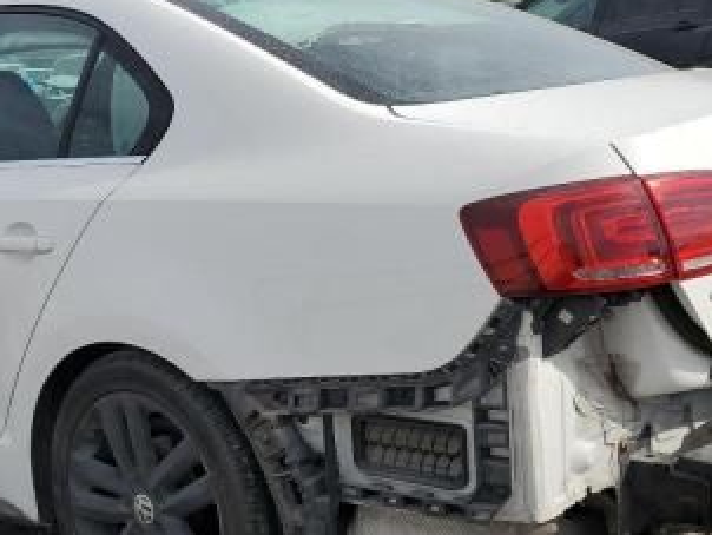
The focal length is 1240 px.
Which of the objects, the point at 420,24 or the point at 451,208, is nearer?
the point at 451,208

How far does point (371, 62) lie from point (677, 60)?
7.98 meters

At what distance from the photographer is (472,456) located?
7.78 feet

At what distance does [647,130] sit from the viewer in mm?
2467

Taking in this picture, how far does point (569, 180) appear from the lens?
2.31 metres

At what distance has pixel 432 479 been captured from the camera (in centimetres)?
244

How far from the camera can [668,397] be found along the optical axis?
2.52 meters

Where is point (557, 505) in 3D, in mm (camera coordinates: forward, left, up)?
(2365, -373, -445)

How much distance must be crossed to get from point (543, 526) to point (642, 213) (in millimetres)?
632

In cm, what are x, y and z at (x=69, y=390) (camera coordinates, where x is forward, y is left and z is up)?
(299, 70, -30)

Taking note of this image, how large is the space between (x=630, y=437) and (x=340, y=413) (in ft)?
1.85

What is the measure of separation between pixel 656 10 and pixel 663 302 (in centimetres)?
874

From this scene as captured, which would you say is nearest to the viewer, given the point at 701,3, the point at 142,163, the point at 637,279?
the point at 637,279

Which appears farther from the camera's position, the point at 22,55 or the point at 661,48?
the point at 661,48

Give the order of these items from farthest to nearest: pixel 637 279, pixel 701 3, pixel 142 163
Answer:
pixel 701 3, pixel 142 163, pixel 637 279

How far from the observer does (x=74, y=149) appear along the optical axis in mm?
3040

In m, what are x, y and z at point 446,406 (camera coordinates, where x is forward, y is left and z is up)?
(2.37, -0.17, -0.26)

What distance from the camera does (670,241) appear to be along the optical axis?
7.68ft

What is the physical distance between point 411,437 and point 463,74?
3.02 ft

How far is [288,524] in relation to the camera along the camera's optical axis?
2.61 metres

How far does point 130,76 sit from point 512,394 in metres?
1.27

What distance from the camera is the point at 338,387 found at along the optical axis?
247cm

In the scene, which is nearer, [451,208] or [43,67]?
[451,208]
